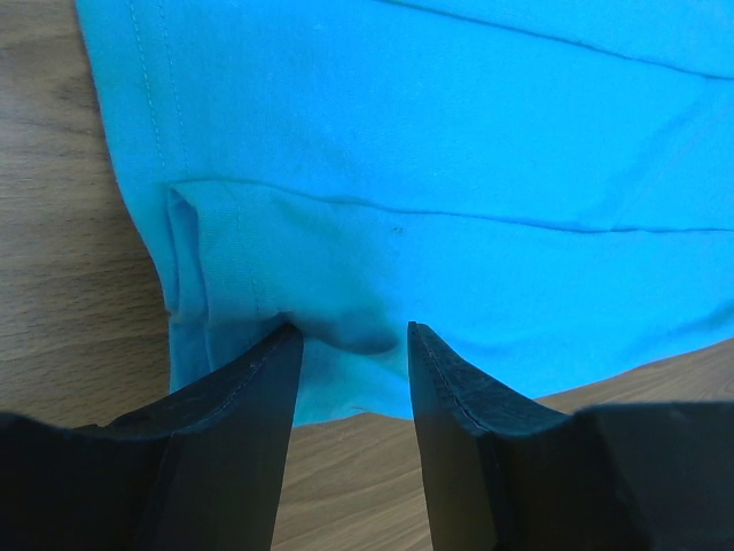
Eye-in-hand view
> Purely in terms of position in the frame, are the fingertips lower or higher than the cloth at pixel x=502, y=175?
lower
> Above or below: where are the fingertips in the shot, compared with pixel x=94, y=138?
below
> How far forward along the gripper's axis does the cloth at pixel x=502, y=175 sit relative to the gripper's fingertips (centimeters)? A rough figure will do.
6 cm
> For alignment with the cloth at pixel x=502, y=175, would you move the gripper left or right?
right
